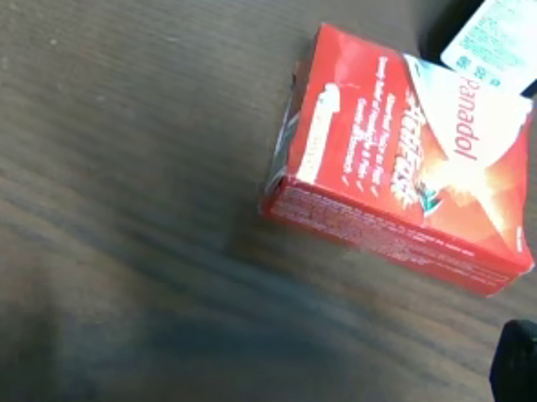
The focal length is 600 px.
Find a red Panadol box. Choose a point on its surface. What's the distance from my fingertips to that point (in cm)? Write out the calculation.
Where the fingertips would meet: at (191, 355), depth ~ 9.5 cm
Red Panadol box: at (399, 170), depth ~ 19.5 cm
Ahead = object depth - fingertip depth = 19.5 - 9.5 = 10.0 cm
Right of the fingertips ~ 6.7 cm
Down from the fingertips ~ -2.5 cm
Straight-line distance = sqrt(ahead**2 + right**2 + down**2) = sqrt(10.0**2 + 6.7**2 + (-2.5)**2) = 12.3 cm
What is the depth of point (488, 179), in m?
0.199
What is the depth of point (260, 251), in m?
0.207
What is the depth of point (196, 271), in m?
0.199
